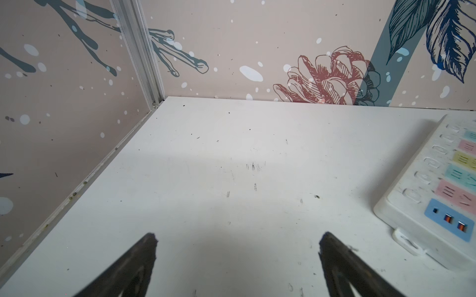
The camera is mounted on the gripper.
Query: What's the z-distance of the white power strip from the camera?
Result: 0.188 metres
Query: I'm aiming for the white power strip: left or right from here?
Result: Right
